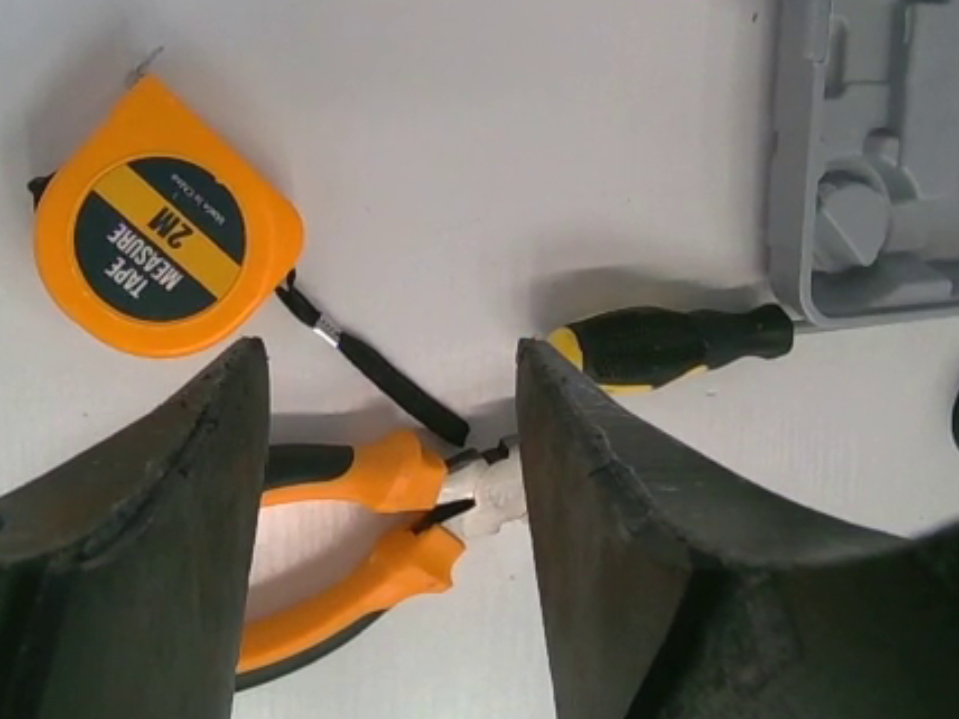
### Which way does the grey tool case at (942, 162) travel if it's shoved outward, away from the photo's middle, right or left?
right

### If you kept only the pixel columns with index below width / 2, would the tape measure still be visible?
yes

